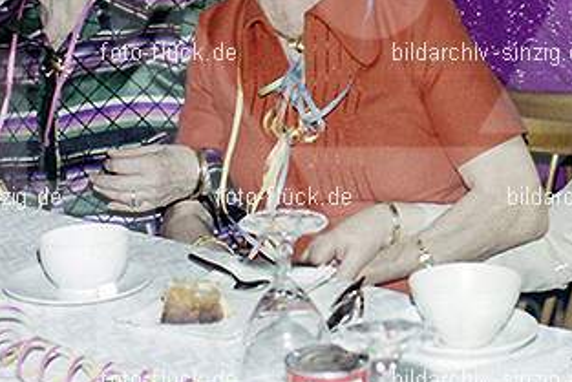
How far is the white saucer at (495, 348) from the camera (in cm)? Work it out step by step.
Opposite edges: (421, 360), (538, 323)
Actual size ≈ 15.0 cm
Size in pixels = √((538 - 421)² + (360 - 323)²) = 123 px
Focal length ≈ 1280 px
Distance from the camera = focal length · actual size / size in pixels = 1280 · 15.0 / 123 = 156.1 cm
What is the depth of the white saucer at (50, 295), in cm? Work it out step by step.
Opposite edges: (2, 288), (150, 284)
Actual size ≈ 21.5 cm
Size in pixels = √((150 - 2)² + (288 - 284)²) = 148 px
Distance from the camera = focal length · actual size / size in pixels = 1280 · 21.5 / 148 = 185.9 cm
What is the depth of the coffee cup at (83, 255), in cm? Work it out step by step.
Opposite edges: (37, 259), (129, 259)
Actual size ≈ 13.2 cm
Size in pixels = 129 - 37 = 92 px
Distance from the camera = focal length · actual size / size in pixels = 1280 · 13.2 / 92 = 183.7 cm
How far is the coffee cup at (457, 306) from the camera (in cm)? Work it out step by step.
Opposite edges: (407, 283), (521, 283)
Actual size ≈ 13.9 cm
Size in pixels = 521 - 407 = 114 px
Distance from the camera = focal length · actual size / size in pixels = 1280 · 13.9 / 114 = 156.1 cm
